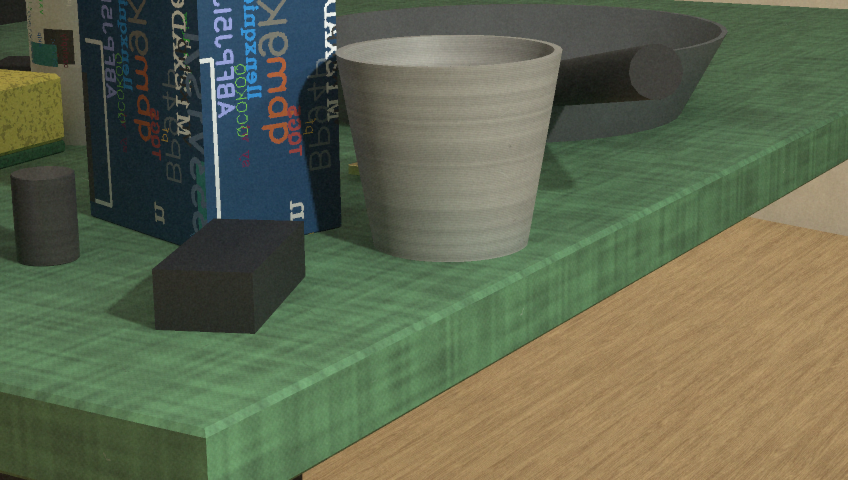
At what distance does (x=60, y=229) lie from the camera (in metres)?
0.642

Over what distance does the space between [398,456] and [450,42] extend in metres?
2.302

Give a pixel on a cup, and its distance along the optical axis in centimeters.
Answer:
(449, 140), 62.1 centimeters

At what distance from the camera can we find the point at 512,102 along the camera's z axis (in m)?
0.623

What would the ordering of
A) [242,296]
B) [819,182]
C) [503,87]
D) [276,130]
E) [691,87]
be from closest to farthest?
[242,296] → [503,87] → [276,130] → [691,87] → [819,182]

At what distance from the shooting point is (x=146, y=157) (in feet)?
2.220

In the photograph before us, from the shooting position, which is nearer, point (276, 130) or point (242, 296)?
point (242, 296)

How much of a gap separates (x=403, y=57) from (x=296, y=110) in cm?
5.1

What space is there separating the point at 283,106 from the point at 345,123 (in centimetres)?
25.5

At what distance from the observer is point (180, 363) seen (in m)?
0.530

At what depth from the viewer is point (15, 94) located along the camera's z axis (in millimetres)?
818

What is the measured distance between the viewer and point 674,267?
4099mm

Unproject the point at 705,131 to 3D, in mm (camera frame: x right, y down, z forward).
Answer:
(146, -56, 883)

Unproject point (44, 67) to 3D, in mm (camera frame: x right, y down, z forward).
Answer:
(-194, -88, 869)

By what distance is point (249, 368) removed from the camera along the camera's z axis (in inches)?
20.67

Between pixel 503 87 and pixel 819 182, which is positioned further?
pixel 819 182

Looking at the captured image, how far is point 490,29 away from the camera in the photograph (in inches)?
41.30

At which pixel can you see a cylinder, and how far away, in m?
(45, 215), 0.639 m

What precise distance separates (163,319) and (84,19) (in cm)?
18.3
